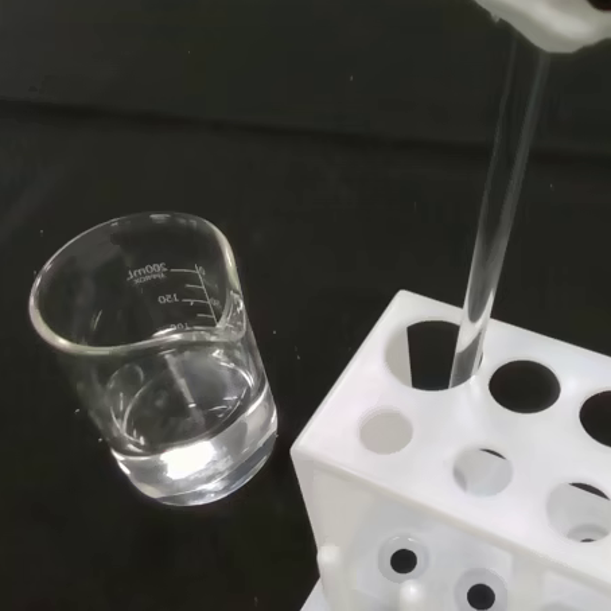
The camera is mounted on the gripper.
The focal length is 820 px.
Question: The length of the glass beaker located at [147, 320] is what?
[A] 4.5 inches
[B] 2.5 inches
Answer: A

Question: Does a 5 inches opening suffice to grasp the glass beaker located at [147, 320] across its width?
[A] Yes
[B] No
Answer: A

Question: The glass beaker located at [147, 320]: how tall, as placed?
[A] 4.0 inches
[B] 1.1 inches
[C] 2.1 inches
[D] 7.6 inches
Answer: A

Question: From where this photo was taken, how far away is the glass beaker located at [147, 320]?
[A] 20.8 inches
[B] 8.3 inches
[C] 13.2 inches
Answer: C

